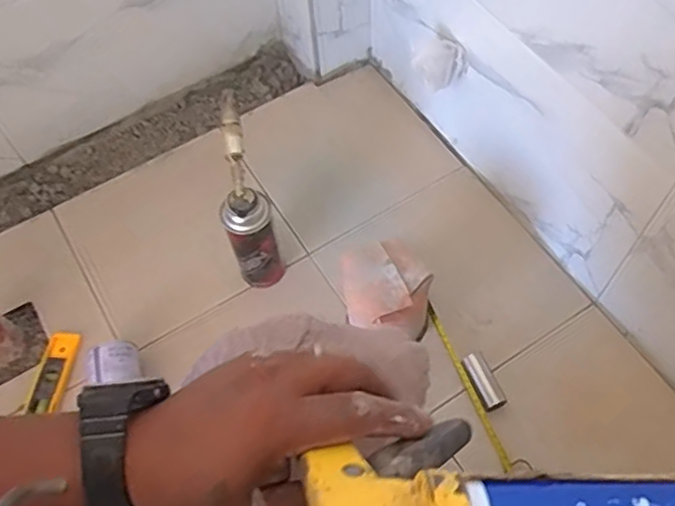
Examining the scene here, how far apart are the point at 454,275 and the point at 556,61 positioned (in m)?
0.344

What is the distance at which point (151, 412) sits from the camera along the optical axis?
34.4cm

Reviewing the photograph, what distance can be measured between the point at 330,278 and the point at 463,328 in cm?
21.2

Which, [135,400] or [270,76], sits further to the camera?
[270,76]

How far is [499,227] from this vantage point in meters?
1.012

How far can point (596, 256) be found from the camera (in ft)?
2.895

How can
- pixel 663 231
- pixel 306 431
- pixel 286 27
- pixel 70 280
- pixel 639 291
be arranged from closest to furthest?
pixel 306 431 → pixel 663 231 → pixel 639 291 → pixel 70 280 → pixel 286 27

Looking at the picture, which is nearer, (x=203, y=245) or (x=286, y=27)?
(x=203, y=245)

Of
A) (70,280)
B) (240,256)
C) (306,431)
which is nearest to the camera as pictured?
(306,431)

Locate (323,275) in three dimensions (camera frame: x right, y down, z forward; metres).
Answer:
(-0.020, 0.034, 1.006)

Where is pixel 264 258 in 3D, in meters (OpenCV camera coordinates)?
(-0.101, 0.007, 0.925)

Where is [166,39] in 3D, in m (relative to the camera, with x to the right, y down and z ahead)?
(-0.277, -0.347, 1.095)

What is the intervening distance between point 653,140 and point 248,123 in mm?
677

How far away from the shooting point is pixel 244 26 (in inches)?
45.67

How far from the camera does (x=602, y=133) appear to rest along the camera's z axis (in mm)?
750

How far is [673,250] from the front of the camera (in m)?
0.742

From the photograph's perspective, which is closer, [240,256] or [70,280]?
[240,256]

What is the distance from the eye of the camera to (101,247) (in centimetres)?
108.8

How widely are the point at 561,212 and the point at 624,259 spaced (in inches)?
4.37

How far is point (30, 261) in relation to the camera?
107.9cm

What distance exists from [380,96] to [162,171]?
395 mm

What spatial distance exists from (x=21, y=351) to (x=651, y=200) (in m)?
0.858

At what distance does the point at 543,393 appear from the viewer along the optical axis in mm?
880
